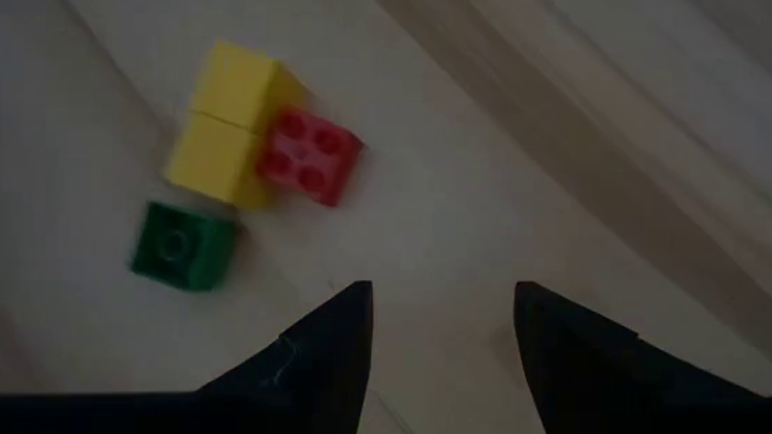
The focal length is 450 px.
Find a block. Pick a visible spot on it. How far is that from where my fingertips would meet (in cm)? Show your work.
Where the fingertips would meet: at (449, 298), depth ~ 10.9 cm
Block: at (312, 149), depth ~ 18.0 cm
Forward = object depth - fingertip depth = 18.0 - 10.9 = 7.1 cm
Right of the fingertips ~ -4.8 cm
Down from the fingertips ~ -4.7 cm
Total distance = sqrt(forward**2 + right**2 + down**2) = sqrt(7.1**2 + (-4.8)**2 + (-4.7)**2) = 9.8 cm
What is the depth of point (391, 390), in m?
0.187
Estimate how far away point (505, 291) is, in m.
0.182
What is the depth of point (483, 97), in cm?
19.1
